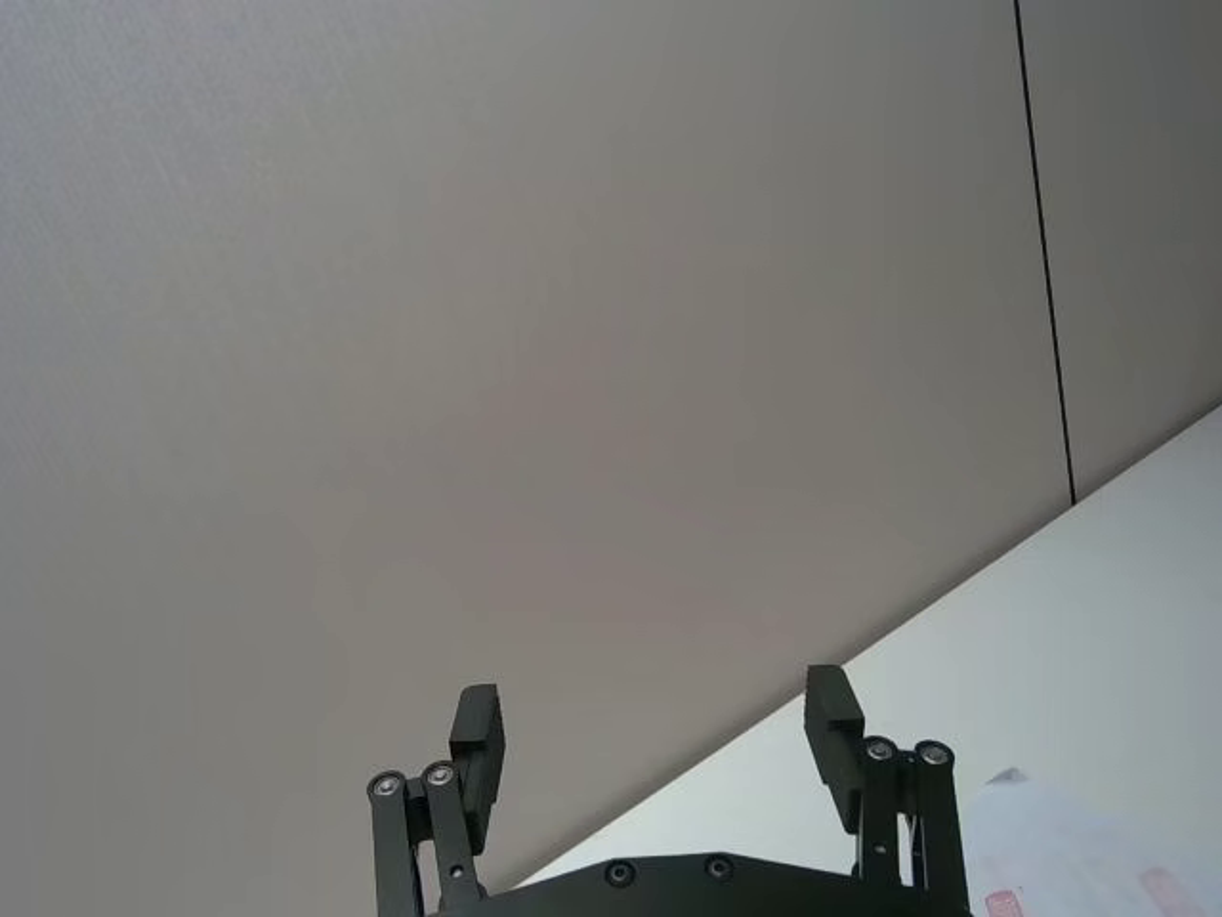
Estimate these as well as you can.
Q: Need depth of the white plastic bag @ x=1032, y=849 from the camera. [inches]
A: 12.0
